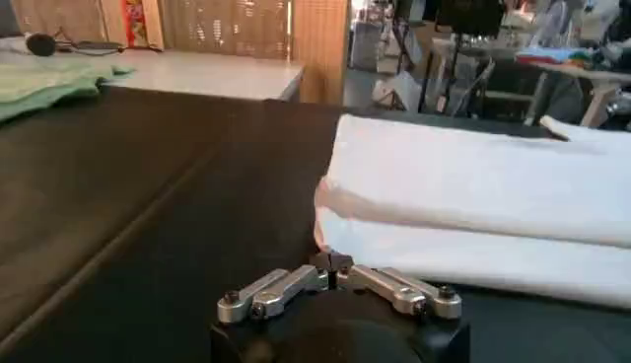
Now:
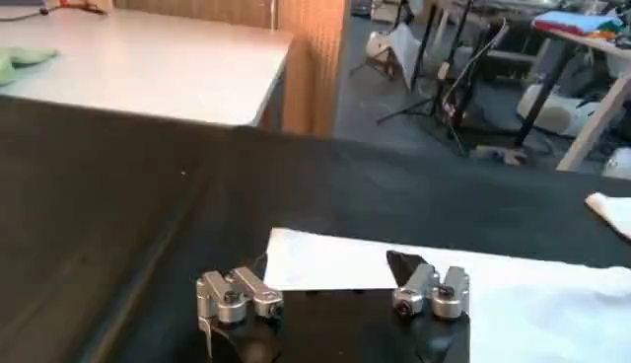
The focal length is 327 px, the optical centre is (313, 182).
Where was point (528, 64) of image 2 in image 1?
[527, 103]
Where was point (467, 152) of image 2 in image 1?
hidden
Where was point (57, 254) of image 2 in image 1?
[167, 138]
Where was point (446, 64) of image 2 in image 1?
[443, 98]
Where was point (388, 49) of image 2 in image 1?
[392, 92]
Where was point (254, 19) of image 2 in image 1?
[273, 55]
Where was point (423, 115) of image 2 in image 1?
hidden
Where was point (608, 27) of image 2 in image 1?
[578, 56]
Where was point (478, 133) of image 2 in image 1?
hidden
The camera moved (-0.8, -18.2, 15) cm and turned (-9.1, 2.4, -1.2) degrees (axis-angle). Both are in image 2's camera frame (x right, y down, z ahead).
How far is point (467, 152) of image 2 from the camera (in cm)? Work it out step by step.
Same point in image 1: hidden, so can't triangulate
Depth ≈ 217.1 cm
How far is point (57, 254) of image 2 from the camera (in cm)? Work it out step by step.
Same point in image 1: (167, 138)
Lens distortion: small
Without the rotation = (167, 138) rotated by (9.1, -2.4, 1.2) degrees = (146, 79)
Shift in y = 79 - 254 = -175 px
Pixels from centre = 79 - 182 = -103 px
Depth = (focal length * move down - pixels from centre * move ahead) / shift = (327 * (-18.2) - (-103) * 15) / (-175) = (-5951.4 - (-1545)) / (-175) = -4406.4 / (-175) = 25.2 cm
